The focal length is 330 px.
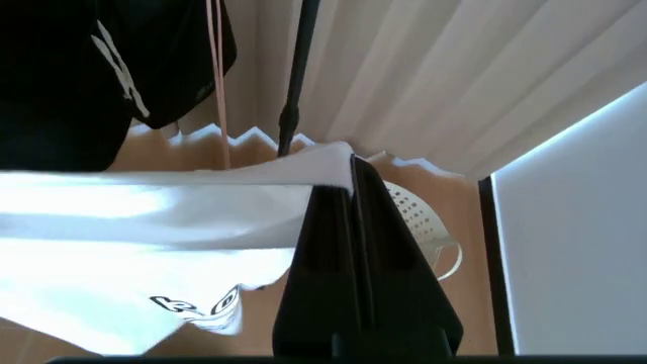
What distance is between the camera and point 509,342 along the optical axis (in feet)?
4.204

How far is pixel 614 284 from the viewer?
3.079 feet

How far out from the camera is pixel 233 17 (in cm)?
89.8

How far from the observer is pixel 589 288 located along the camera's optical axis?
1.006 meters

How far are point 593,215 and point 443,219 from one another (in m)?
0.581

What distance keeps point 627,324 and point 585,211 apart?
1.094ft

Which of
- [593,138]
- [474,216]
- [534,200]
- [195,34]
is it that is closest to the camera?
[195,34]

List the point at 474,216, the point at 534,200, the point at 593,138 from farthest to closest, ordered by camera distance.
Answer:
1. the point at 474,216
2. the point at 534,200
3. the point at 593,138

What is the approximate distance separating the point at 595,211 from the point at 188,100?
4.003 feet

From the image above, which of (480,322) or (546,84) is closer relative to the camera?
(546,84)

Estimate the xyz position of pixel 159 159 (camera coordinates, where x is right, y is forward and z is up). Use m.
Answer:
(-0.653, 1.348, 0.093)

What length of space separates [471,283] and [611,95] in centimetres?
85.3

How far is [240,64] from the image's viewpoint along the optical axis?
105.7 centimetres

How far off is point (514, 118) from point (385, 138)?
479mm

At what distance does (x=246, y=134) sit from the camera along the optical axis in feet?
4.796

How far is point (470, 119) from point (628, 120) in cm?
43.6

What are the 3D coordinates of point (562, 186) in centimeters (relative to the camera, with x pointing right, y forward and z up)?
(86.0, 115.2, -1.6)

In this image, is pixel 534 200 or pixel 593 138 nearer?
pixel 593 138

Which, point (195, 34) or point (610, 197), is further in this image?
point (610, 197)

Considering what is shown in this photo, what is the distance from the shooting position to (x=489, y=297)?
55.41 inches

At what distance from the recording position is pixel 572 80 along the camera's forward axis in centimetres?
96.3

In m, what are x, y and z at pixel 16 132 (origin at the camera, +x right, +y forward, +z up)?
(-0.465, 0.506, 0.076)

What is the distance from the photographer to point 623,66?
2.921 ft
